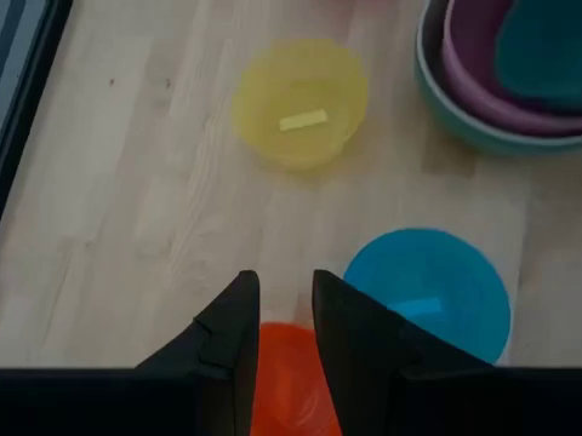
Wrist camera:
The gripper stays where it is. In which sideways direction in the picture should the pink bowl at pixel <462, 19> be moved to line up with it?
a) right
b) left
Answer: b) left
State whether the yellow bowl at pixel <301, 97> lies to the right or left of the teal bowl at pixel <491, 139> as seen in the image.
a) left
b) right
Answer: a) left
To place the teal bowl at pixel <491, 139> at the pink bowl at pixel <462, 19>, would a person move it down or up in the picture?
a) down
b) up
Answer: b) up
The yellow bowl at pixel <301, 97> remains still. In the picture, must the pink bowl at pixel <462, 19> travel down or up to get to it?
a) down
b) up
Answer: a) down
